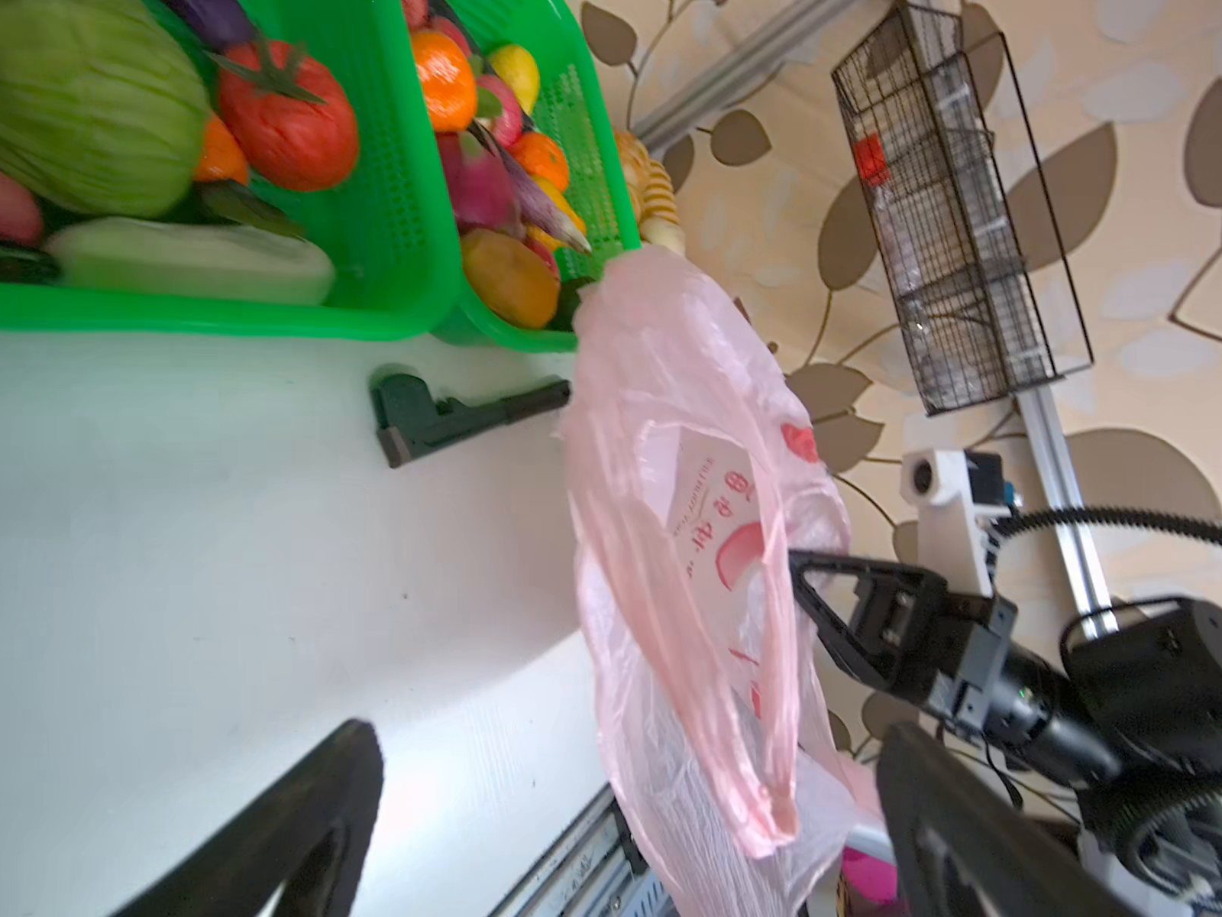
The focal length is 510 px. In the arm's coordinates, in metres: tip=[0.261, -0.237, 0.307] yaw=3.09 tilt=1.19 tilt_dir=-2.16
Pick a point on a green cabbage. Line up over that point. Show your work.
Green cabbage: pixel (65, 84)
Where the gripper would land: (158, 741)
Offset right in the picture ≈ -0.125 m
Offset up in the picture ≈ 0.225 m
Picture right, in the arm's axes = (cos(yaw), sin(yaw)) = (cos(3.09), sin(3.09)) = (-0.999, 0.052)
Picture up, in the arm's axes = (-sin(yaw), cos(yaw)) = (-0.052, -0.999)
Move = offset right × picture right + offset up × picture up = -0.125 × (-0.999, 0.052) + 0.225 × (-0.052, -0.999) = (0.113, -0.231) m
Target = tip + move = (0.261, -0.237) + (0.113, -0.231) = (0.374, -0.468) m
Length of the move = √(0.113² + (-0.231)²) = 0.257 m
Lined up before the move (within 0.02 m)? 0.257 ≥ 0.02, so no
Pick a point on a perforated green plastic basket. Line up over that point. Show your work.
Perforated green plastic basket: pixel (381, 224)
Where the gripper would land: (158, 741)
Offset right in the picture ≈ 0.010 m
Offset up in the picture ≈ 0.294 m
Picture right, in the arm's axes = (cos(yaw), sin(yaw)) = (cos(3.09), sin(3.09)) = (-0.999, 0.052)
Picture up, in the arm's axes = (-sin(yaw), cos(yaw)) = (-0.052, -0.999)
Move = offset right × picture right + offset up × picture up = 0.010 × (-0.999, 0.052) + 0.294 × (-0.052, -0.999) = (-0.025, -0.293) m
Target = tip + move = (0.261, -0.237) + (-0.025, -0.293) = (0.236, -0.530) m
Length of the move = √((-0.025)² + (-0.293)²) = 0.294 m
Lined up before the move (within 0.02 m)? 0.294 ≥ 0.02, so no
